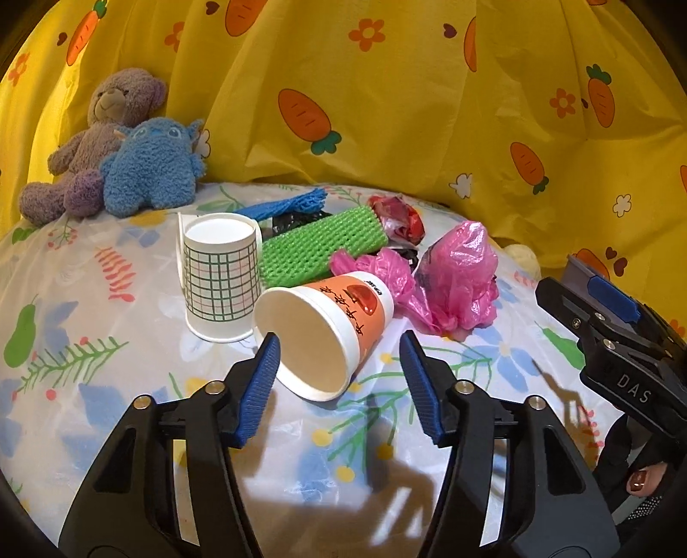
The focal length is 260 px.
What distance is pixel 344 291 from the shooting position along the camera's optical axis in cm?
15.0

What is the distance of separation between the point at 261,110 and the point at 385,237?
337 mm

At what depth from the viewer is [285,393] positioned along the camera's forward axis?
15.0 cm

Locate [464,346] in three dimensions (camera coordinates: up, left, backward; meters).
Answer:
(-0.067, -0.114, -0.215)

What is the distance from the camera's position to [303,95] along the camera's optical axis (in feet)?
1.392

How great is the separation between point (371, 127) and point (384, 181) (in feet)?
0.390

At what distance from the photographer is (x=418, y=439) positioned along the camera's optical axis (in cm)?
13.3

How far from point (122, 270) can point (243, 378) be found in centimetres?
23.4

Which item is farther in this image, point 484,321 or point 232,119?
point 232,119

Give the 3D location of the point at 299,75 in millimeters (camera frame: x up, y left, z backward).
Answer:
(383, 78, -395)

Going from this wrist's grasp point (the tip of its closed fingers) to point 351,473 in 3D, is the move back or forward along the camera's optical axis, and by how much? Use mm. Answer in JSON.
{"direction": "back", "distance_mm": 21}

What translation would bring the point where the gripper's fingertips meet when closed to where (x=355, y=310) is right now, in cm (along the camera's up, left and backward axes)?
(1.5, -0.9, -1.3)

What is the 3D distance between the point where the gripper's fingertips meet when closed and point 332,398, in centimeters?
3.5

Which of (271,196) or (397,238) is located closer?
(397,238)

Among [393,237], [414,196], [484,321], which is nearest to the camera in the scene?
[484,321]

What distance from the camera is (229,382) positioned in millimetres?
80

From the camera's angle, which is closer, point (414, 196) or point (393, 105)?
point (393, 105)

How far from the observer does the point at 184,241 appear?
147 millimetres

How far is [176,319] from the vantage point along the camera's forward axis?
17.8cm

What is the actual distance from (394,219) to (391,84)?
0.913 feet

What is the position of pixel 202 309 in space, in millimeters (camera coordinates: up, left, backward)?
(-25, 94, -160)

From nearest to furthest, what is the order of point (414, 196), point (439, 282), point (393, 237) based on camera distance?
point (439, 282), point (393, 237), point (414, 196)

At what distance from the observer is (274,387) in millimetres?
153

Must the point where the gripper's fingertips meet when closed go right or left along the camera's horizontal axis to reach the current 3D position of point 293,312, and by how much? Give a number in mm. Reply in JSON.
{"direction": "left", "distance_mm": 24}

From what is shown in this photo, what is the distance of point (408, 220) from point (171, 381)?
318mm

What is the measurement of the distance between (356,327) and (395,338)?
0.084m

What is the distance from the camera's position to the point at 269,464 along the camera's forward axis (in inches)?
4.20
